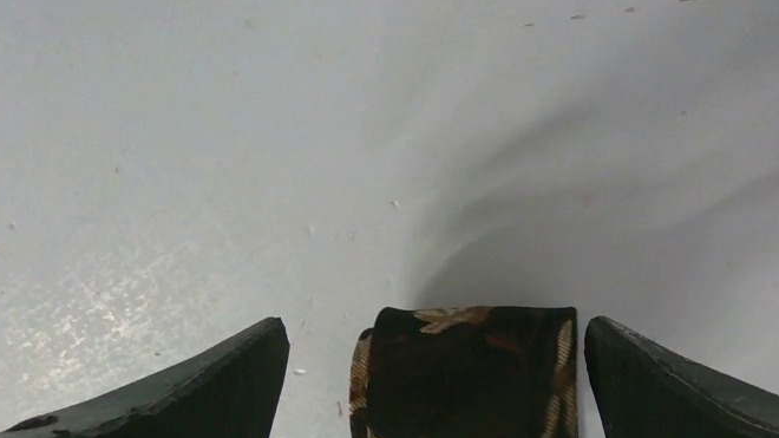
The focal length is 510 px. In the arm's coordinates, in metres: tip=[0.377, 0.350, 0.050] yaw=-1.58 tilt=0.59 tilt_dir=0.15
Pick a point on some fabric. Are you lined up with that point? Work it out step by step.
Fabric: at (463, 373)
Where the gripper would land: (433, 320)
Error right in the image ~ 0.010 m
Error up in the image ~ -0.009 m
Image right, in the arm's axes = (cos(yaw), sin(yaw)) = (cos(-1.58), sin(-1.58)) = (-0.009, -1.000)
Image up, in the arm's axes = (-sin(yaw), cos(yaw)) = (1.000, -0.009)
Move = error right * image right + error up * image up = 0.010 * (-0.009, -1.000) + (-0.009) * (1.000, -0.009) = (-0.009, -0.010) m
Goal = tip + move = (0.377, 0.350) + (-0.009, -0.010) = (0.368, 0.340) m
Distance to move = sqrt((-0.009)**2 + (-0.010)**2) = 0.013 m
Lined up (within 0.02 m)? 0.013 < 0.02, so yes
